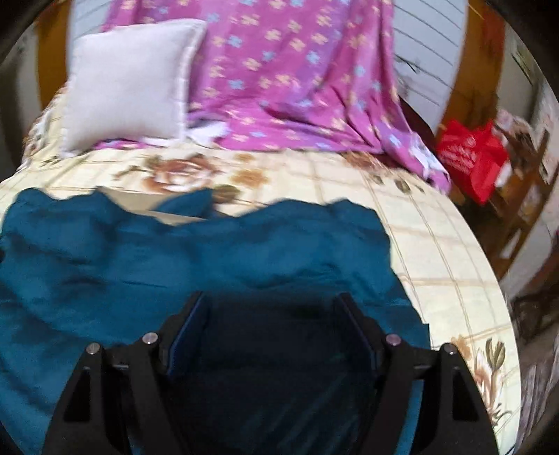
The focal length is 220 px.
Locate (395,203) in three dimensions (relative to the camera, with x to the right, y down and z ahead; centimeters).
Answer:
(23.1, -6.6, 34.1)

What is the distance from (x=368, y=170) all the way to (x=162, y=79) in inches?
21.40

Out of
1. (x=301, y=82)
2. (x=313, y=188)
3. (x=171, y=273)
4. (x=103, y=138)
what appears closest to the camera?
(x=171, y=273)

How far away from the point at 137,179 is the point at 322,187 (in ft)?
1.016

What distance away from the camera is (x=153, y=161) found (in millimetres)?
337

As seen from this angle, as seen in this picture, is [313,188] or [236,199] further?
[313,188]

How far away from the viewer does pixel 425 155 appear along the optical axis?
0.525 metres

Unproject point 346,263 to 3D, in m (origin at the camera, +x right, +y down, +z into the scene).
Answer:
(0.060, 0.019, 0.160)

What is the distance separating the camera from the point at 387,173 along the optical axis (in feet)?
1.436

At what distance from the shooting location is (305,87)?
1.657 ft

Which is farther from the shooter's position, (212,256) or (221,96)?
(221,96)

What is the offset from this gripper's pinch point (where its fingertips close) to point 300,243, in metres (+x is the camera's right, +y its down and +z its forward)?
(0.023, -0.033, 0.033)

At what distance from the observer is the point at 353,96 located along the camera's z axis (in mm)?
483

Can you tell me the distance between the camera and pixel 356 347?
79 mm

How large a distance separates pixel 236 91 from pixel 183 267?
61.0 centimetres

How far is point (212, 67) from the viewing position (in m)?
0.468

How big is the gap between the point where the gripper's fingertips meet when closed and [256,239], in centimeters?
5.0

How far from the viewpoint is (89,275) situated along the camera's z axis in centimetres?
12.9

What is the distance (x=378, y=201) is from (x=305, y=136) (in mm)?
318

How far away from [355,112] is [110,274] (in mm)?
678

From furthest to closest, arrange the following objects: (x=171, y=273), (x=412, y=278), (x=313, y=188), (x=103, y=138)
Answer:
(x=103, y=138) > (x=313, y=188) > (x=412, y=278) > (x=171, y=273)

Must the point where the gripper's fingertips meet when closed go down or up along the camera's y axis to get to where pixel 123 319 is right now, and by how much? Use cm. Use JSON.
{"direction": "down", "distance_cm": 1.9}

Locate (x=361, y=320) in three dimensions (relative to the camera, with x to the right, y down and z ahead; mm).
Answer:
(41, 37, 85)

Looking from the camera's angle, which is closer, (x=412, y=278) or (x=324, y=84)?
(x=412, y=278)

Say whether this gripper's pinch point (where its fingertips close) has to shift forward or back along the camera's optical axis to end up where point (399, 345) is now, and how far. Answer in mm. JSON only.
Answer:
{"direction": "back", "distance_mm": 65}

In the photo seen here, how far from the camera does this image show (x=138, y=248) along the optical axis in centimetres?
15.5

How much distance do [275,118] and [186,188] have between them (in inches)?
17.10
